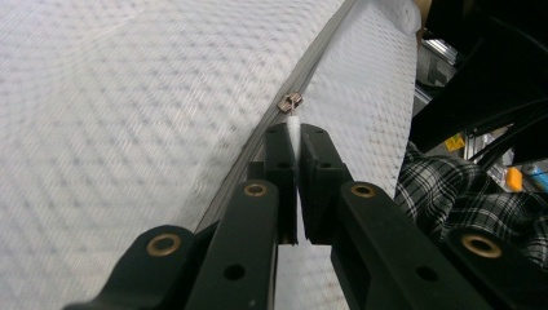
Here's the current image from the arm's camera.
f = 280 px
Locate the plaid sleeve and estimate the distance from the camera (cm). Not visible? Then just say 'None'. (453, 194), 28 cm
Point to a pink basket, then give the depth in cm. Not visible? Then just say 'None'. None
How far does the point at (343, 224) sit from the point at (57, 177)? No need to be exact. About 12 cm apart.
